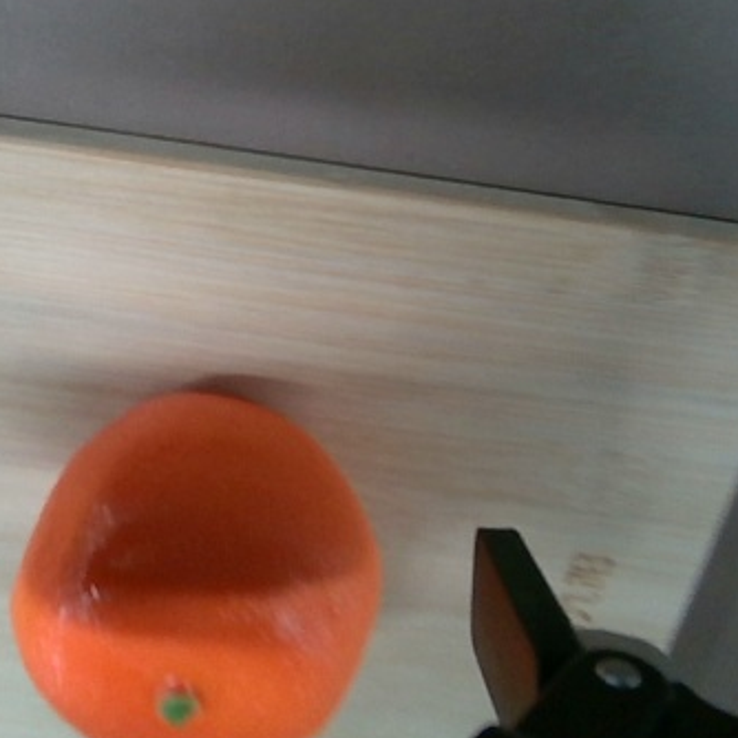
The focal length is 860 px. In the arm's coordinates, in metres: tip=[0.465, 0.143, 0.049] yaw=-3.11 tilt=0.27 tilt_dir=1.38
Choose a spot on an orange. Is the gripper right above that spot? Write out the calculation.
Orange: at (197, 588)
Spot straight below the gripper: (222, 574)
Offset right in the picture ≈ -0.003 m
Offset up in the picture ≈ 0.007 m
Picture right, in the arm's axes = (cos(yaw), sin(yaw)) = (cos(-3.11), sin(-3.11)) = (-1.000, -0.032)
Picture up, in the arm's axes = (-sin(yaw), cos(yaw)) = (0.032, -1.000)
Move = offset right * picture right + offset up * picture up = -0.003 * (-1.000, -0.032) + 0.007 * (0.032, -1.000) = (0.003, -0.007) m
Target = tip + move = (0.465, 0.143) + (0.003, -0.007) = (0.468, 0.136) m
Distance to move = sqrt(0.003^2 + (-0.007)^2) = 0.008 m
Lined up (within 0.02 m)? 0.008 < 0.02, so yes
